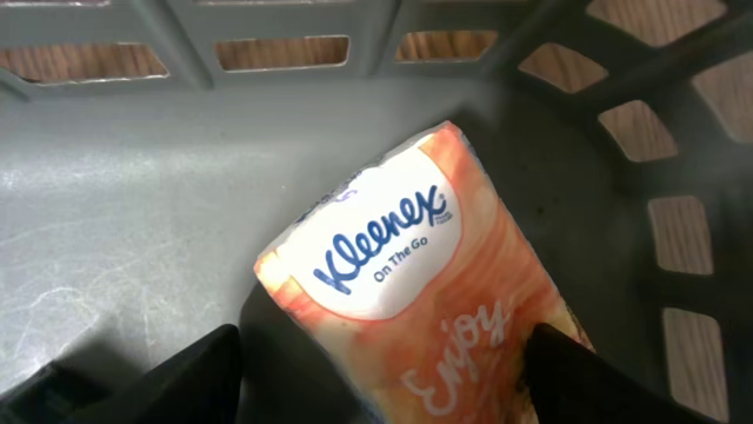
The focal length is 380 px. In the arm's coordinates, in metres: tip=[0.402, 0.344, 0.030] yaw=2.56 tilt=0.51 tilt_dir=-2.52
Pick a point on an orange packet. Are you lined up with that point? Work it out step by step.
Orange packet: pixel (404, 272)
Going straight down, the gripper lands at: (376, 348)
Offset right in the image: about 0.002 m
Offset up in the image: about 0.021 m
Image right, in the arm's axes = (cos(yaw), sin(yaw)) = (cos(2.56), sin(2.56)) = (-0.836, 0.549)
Image up, in the arm's axes = (-sin(yaw), cos(yaw)) = (-0.549, -0.836)
Move = offset right * image right + offset up * image up = 0.002 * (-0.836, 0.549) + 0.021 * (-0.549, -0.836) = (-0.013, -0.016) m
New position = tip + move = (0.402, 0.344) + (-0.013, -0.016) = (0.389, 0.328) m
Distance to move = sqrt((-0.013)^2 + (-0.016)^2) = 0.021 m
Lined up (within 0.02 m)? 0.021 >= 0.02, so no
